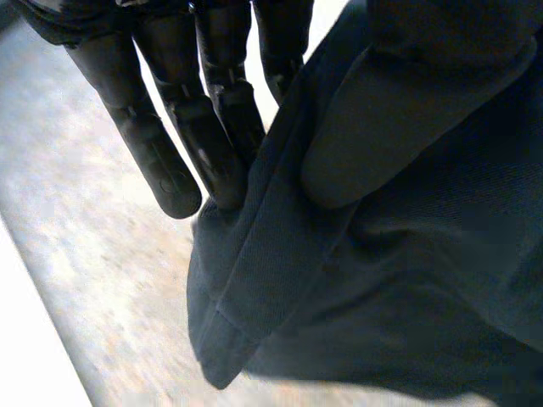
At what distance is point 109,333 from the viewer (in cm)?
60.1

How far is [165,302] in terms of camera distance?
23.44 inches

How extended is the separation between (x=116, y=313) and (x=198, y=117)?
591 mm

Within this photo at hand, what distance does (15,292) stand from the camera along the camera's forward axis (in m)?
0.66

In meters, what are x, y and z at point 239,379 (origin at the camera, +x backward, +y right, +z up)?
(-0.515, -0.051, -0.270)

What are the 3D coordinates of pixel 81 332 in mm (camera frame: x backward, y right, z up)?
(-616, -357, -236)

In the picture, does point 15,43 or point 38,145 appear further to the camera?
point 15,43

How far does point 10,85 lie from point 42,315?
739mm

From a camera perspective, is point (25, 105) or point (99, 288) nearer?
point (99, 288)

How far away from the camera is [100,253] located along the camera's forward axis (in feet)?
2.20

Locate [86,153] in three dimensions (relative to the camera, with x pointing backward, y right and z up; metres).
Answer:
(-0.788, -0.442, 0.127)

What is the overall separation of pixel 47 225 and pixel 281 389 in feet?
2.01

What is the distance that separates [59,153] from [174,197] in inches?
33.49

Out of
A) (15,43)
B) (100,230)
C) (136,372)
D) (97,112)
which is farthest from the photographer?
(15,43)

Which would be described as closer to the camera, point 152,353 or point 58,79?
point 152,353

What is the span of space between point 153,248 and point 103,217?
0.505 ft

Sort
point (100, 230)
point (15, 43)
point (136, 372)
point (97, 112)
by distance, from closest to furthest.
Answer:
point (136, 372), point (100, 230), point (97, 112), point (15, 43)

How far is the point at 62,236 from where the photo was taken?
71.3 centimetres

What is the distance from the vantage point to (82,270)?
0.67 m

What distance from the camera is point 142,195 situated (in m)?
0.70

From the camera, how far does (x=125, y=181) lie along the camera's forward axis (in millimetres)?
725

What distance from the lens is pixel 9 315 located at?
2.053 feet

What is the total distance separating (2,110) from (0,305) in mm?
605
